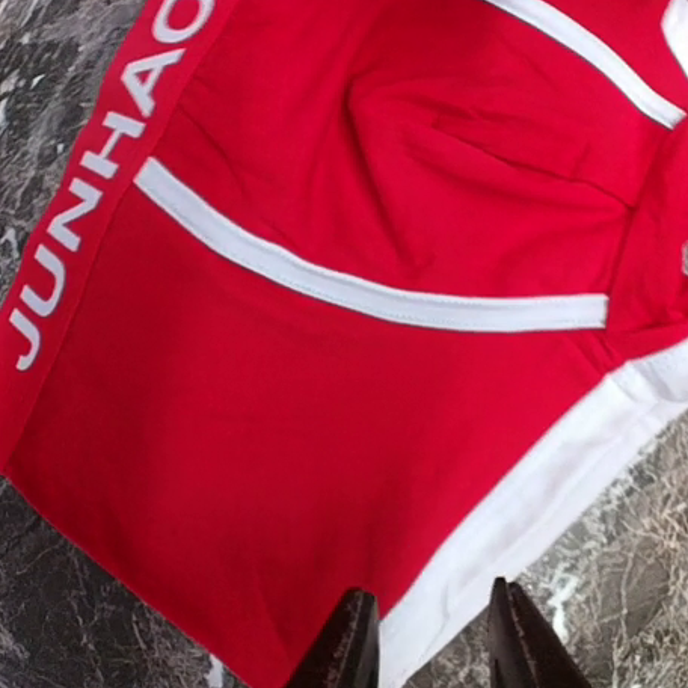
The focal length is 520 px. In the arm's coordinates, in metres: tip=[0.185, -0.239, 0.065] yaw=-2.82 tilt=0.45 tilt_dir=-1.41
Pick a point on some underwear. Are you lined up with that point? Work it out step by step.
Underwear: at (352, 311)
Spot straight below the gripper: (420, 528)
Error right in the image: about -0.017 m
Error up in the image: about 0.062 m
Image right, in the arm's axes = (cos(yaw), sin(yaw)) = (cos(-2.82), sin(-2.82)) = (-0.949, -0.316)
Image up, in the arm's axes = (-sin(yaw), cos(yaw)) = (0.316, -0.949)
Move = error right * image right + error up * image up = -0.017 * (-0.949, -0.316) + 0.062 * (0.316, -0.949) = (0.036, -0.053) m
Goal = tip + move = (0.185, -0.239) + (0.036, -0.053) = (0.221, -0.292) m
Distance to move = sqrt(0.036^2 + (-0.053)^2) = 0.064 m
Lined up (within 0.02 m)? 0.064 >= 0.02, so no
